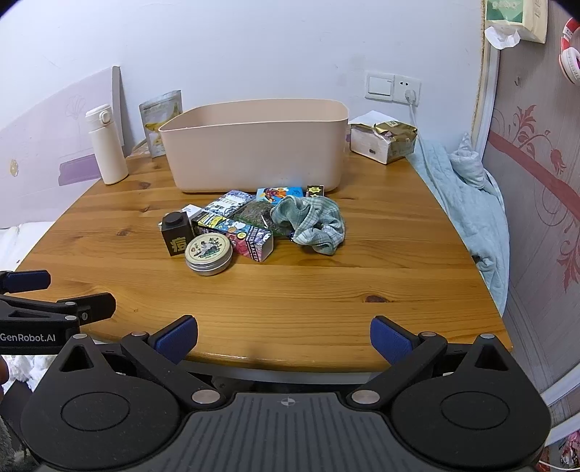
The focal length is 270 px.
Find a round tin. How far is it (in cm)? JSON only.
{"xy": [208, 254], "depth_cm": 28.3}
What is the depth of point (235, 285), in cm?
27.8
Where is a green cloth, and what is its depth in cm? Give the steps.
Location: (317, 222)
Edge pixels: (275, 205), (344, 234)
Apparent size = sqrt((344 - 275)**2 + (234 - 205)**2) = 75 px
Physical size ~ 8.9 cm
Distance from the camera = focal length * physical size / apparent size = 270 * 8.9 / 75 = 32.0 cm
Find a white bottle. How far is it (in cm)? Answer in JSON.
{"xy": [103, 135], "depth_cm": 43.1}
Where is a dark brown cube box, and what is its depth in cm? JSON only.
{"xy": [176, 228], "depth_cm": 29.5}
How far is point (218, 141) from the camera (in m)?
0.35
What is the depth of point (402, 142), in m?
0.49
